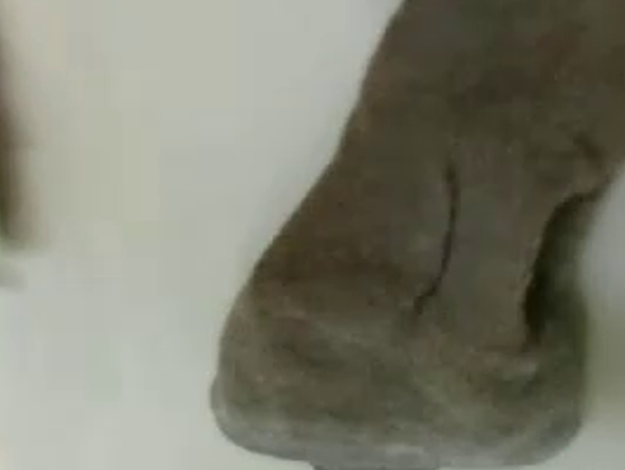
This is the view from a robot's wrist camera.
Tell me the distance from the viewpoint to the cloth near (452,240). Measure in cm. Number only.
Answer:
22.3
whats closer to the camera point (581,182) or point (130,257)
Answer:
point (581,182)
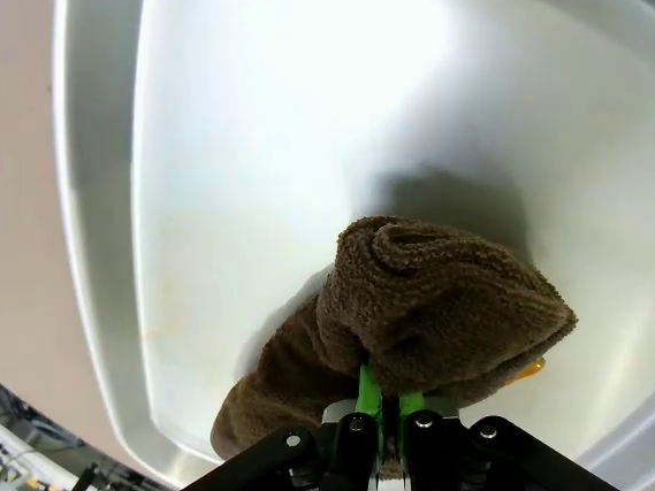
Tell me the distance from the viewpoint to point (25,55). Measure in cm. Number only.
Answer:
13.0
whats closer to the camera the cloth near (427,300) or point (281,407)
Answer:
cloth near (427,300)
